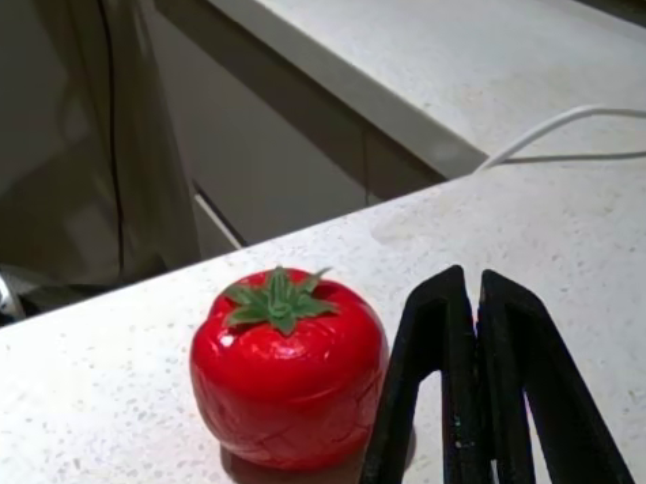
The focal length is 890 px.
Question: What is the depth value of the spot at column 22, row 158?
A) 0.796 m
B) 1.647 m
Answer: B)

Question: How far is the spot at column 629, row 178 located from the spot at column 22, row 158?
A) 2.436 m
B) 1.343 m
Answer: B)

Question: Find the depth of the spot at column 30, row 163.
A) 1.660 m
B) 2.873 m
Answer: A)

Question: Depth estimate for the spot at column 301, row 244, please.
A) 1.401 m
B) 0.818 m
C) 0.477 m
D) 2.401 m
Answer: C)

